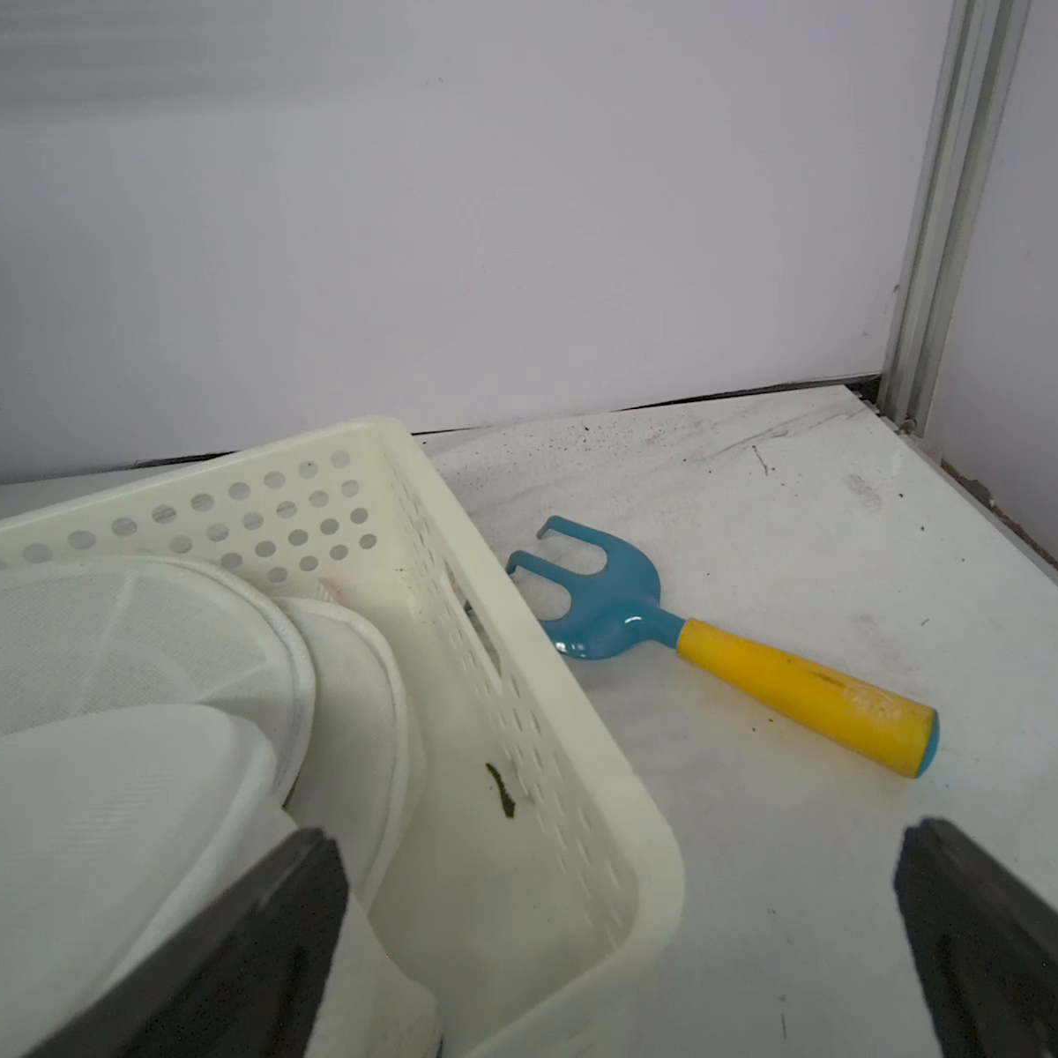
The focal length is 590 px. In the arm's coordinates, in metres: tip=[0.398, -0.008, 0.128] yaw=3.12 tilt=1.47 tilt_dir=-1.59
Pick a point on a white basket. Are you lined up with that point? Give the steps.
White basket: at (528, 909)
Going straight down, the gripper lands at: (626, 948)
Gap right in the picture ≈ -0.033 m
Gap up in the picture ≈ 0.043 m
Picture right, in the arm's axes = (cos(yaw), sin(yaw)) = (cos(3.12), sin(3.12)) = (-1.000, 0.022)
Picture up, in the arm's axes = (-sin(yaw), cos(yaw)) = (-0.022, -1.000)
Move = gap right × picture right + gap up × picture up = -0.033 × (-1.000, 0.022) + 0.043 × (-0.022, -1.000) = (0.032, -0.044) m
Goal = tip + move = (0.398, -0.008) + (0.032, -0.044) = (0.430, -0.052) m
Distance to move = √(0.032² + (-0.044)²) = 0.054 m
Lined up (within 0.02 m)? 0.054 ≥ 0.02, so no
